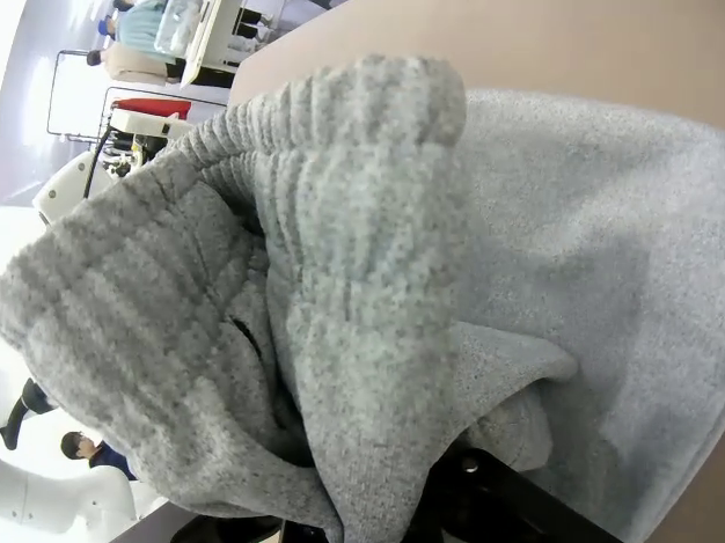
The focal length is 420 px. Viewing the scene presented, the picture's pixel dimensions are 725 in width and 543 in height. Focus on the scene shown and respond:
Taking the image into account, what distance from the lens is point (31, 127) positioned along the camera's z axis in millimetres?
3415

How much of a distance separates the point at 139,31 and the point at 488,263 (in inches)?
150.66

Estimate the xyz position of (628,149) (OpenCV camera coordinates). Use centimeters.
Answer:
(9.5, -4.4, 12.6)

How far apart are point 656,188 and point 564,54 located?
0.237 ft

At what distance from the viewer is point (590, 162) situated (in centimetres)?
14.0

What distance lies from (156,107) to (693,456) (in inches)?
160.07

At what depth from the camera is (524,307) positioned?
0.16 m

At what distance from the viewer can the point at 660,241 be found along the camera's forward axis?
0.377 ft

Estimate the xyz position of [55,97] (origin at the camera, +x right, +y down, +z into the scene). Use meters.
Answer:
(-3.198, -1.842, 3.294)

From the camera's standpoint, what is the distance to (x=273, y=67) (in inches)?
18.98

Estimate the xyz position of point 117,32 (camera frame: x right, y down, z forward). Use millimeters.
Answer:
(-2100, -2071, 2781)

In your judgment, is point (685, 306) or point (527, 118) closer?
point (685, 306)

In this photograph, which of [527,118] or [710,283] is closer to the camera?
[710,283]

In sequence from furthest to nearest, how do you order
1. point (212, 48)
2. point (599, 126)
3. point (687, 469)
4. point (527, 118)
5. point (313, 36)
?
point (212, 48), point (313, 36), point (527, 118), point (599, 126), point (687, 469)

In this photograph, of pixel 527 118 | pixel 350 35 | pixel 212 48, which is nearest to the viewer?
pixel 527 118

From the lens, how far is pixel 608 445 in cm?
12.2

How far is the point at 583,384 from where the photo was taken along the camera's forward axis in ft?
0.44

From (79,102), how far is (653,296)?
478.9 centimetres

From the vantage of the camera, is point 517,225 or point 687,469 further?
point 517,225

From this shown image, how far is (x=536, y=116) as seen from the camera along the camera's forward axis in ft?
0.53

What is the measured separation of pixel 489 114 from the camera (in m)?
0.18

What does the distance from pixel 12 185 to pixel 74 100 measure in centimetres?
121.7

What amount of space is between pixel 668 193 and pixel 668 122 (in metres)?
0.03
